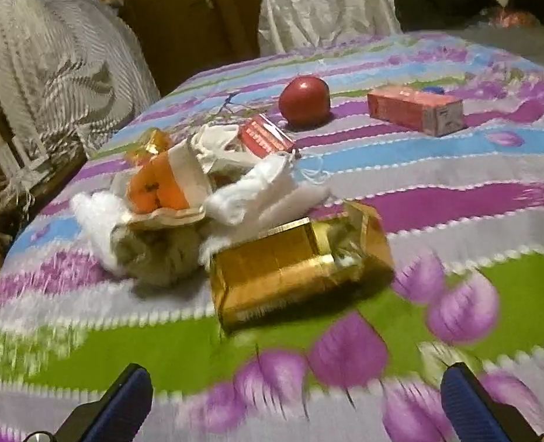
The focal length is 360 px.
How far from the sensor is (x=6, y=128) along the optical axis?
1.242m

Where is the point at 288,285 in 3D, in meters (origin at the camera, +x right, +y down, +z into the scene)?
(0.009, 0.035, 0.191)

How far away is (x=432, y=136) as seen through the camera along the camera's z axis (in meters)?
0.366

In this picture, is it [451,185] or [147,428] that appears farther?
[451,185]

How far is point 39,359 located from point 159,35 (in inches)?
103.55

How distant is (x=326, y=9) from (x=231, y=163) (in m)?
1.464

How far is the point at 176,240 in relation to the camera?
242 mm

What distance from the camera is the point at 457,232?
210 millimetres

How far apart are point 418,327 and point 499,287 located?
0.173 ft

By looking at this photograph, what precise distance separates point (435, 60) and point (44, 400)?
83.9cm

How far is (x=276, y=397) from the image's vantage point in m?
0.150

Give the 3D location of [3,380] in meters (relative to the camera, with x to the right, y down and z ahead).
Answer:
(-0.222, 0.119, 0.209)

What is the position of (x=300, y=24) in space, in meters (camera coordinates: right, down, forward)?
(0.110, -0.885, 1.441)

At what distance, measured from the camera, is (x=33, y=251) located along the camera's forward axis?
1.285 ft

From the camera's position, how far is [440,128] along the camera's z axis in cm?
36.7

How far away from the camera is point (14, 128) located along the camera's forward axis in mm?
1229

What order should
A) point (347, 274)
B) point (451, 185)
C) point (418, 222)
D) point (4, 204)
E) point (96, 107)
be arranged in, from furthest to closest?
point (96, 107)
point (4, 204)
point (451, 185)
point (418, 222)
point (347, 274)

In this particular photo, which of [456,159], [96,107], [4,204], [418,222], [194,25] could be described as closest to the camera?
[418,222]

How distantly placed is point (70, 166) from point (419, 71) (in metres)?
1.199

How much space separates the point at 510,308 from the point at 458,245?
5.8 centimetres

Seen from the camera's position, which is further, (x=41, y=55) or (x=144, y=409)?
(x=41, y=55)

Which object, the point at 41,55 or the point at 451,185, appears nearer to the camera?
the point at 451,185

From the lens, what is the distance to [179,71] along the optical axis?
2.439m
